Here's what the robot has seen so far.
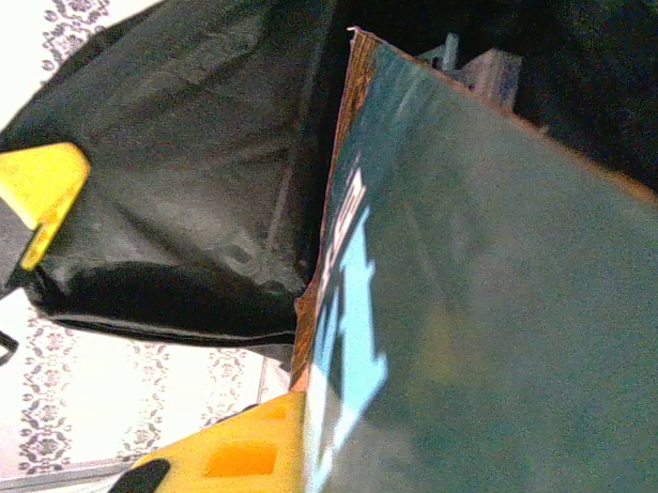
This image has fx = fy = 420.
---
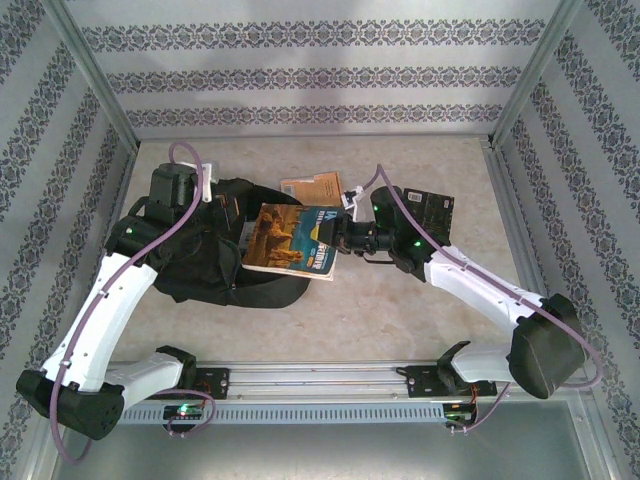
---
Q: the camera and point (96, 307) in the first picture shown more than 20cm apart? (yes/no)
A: Yes.
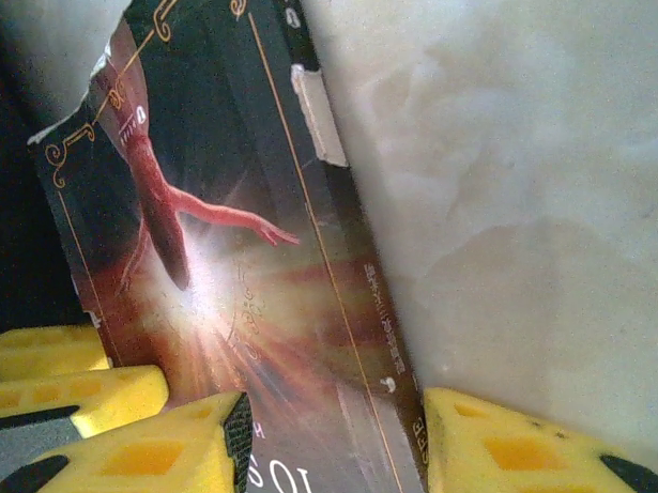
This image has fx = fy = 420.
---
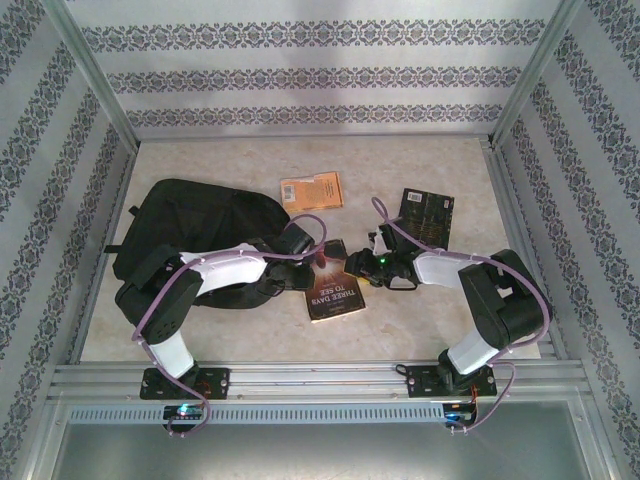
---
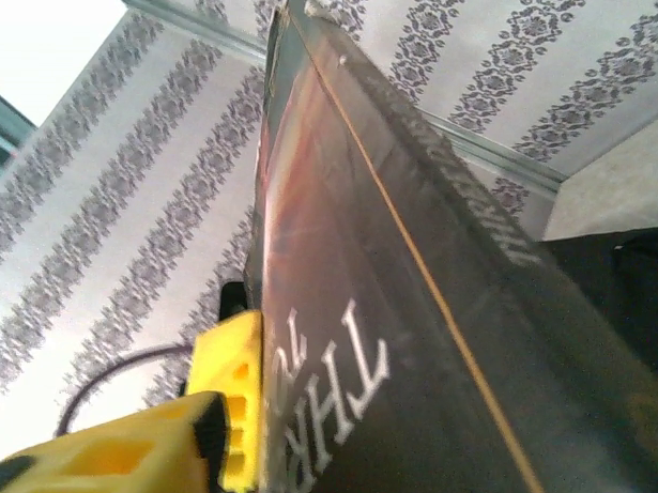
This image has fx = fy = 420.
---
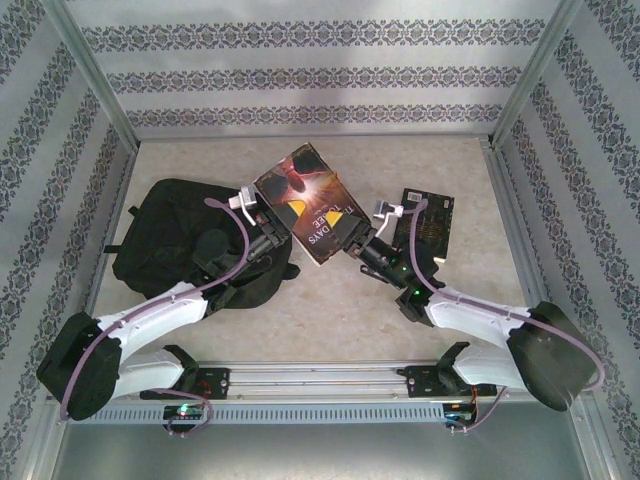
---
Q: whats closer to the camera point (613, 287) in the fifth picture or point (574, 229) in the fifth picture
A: That would be point (613, 287) in the fifth picture.
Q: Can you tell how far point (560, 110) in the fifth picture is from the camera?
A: Approximately 66.6cm.
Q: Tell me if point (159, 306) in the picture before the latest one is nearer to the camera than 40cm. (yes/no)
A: No.
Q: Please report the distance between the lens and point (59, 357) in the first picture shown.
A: Close to 62.6cm.
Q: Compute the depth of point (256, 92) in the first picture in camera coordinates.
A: 26.0cm.
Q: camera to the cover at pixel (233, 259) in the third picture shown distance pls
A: Around 11.4cm.
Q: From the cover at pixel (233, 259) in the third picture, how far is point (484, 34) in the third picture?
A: I'd say 7.8cm.
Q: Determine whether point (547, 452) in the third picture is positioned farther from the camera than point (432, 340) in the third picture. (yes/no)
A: No.
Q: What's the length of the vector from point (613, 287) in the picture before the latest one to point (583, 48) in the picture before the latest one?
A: I get 38.1cm.
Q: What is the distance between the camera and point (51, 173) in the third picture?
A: Depth: 17.5cm.
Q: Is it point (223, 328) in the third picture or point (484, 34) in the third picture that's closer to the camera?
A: The closer one is point (484, 34) in the third picture.
